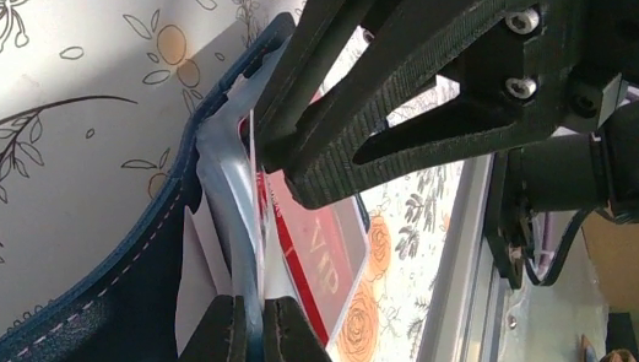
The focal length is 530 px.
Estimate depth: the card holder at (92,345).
Roughly 11.0cm.

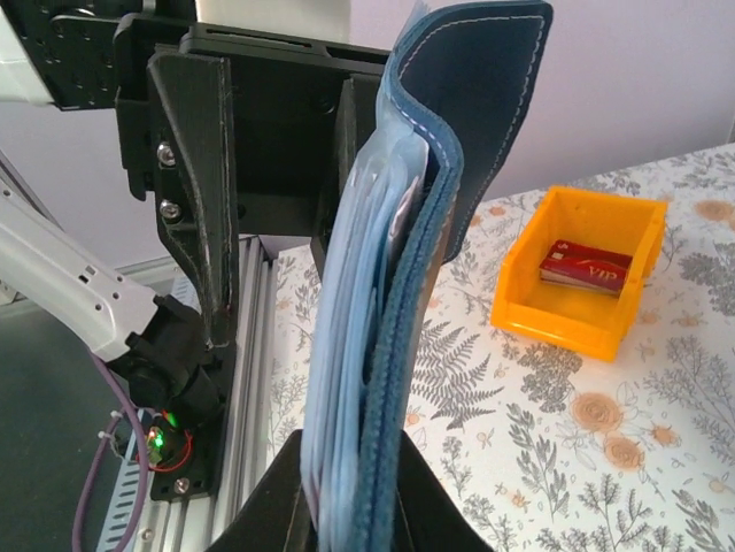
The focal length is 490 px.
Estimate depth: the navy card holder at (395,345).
Roughly 6.6cm.

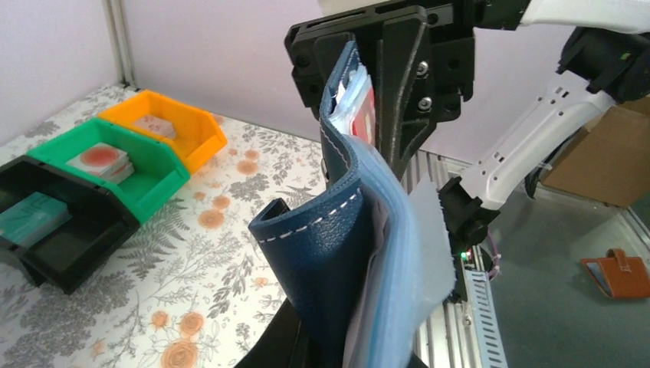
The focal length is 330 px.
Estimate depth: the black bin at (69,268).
Roughly 39.0cm.

